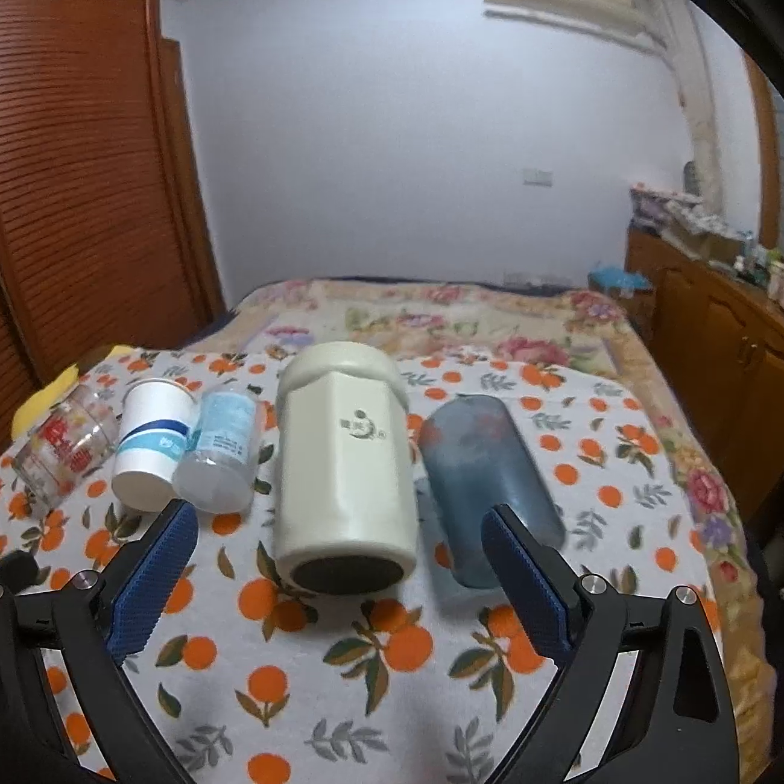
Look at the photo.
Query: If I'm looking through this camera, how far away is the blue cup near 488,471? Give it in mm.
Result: About 175 mm.
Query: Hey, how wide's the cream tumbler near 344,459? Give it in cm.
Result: About 6.9 cm.
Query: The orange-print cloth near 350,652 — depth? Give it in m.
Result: About 0.159 m.
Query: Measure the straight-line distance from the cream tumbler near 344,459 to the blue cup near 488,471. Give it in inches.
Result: About 2.9 in.
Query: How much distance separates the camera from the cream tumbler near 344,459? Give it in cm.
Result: About 17.2 cm.
